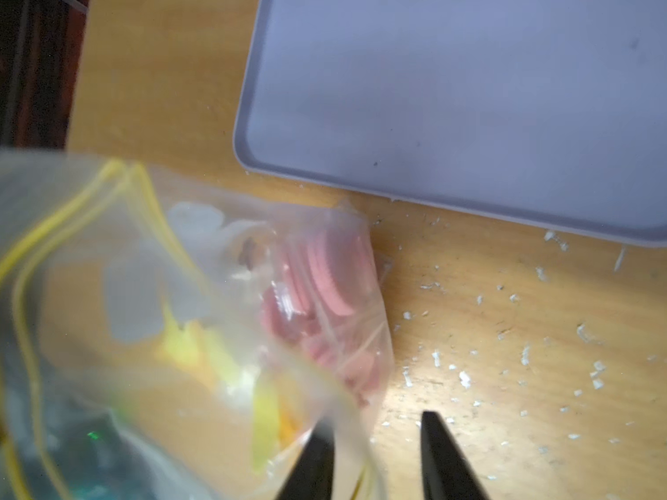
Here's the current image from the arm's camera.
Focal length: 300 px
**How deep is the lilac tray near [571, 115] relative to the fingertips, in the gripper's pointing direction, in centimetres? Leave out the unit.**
15.7

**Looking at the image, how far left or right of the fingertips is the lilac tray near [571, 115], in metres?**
0.132 right

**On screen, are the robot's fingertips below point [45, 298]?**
yes

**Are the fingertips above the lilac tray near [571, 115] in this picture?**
no

